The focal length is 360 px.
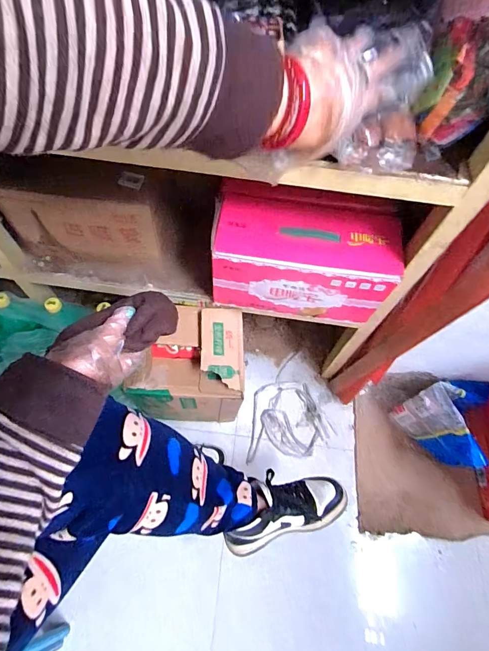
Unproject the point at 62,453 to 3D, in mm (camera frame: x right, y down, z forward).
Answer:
(-156, 111, 308)

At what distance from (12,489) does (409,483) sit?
0.91 meters

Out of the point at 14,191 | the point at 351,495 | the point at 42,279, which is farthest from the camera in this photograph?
the point at 351,495

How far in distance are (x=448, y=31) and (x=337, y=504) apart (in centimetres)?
69.6

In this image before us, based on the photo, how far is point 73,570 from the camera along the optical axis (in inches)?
16.34

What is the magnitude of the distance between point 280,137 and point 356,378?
28.40 inches

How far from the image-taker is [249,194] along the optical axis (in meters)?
0.62

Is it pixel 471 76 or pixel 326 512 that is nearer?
pixel 471 76

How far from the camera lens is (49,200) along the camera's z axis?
61.9cm

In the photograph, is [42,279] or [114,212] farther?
[42,279]

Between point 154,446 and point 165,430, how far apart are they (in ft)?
0.10

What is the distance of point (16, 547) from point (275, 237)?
50.0 centimetres

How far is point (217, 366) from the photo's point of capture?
2.250 feet

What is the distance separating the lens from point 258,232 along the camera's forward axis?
23.29 inches

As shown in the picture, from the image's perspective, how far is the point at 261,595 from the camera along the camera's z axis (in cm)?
112.0

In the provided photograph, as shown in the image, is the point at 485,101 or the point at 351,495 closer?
the point at 485,101

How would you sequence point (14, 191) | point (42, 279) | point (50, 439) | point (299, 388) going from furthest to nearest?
1. point (299, 388)
2. point (42, 279)
3. point (14, 191)
4. point (50, 439)

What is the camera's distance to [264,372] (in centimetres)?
103.3

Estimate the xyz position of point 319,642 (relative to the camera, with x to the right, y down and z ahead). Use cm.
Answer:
(17.3, 73.5, 84.6)

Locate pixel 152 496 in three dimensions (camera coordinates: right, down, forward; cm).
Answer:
(-10.4, 19.2, 40.5)

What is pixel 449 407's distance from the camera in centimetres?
80.7

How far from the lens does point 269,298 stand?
0.67 meters

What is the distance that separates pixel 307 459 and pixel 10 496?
75.4 centimetres
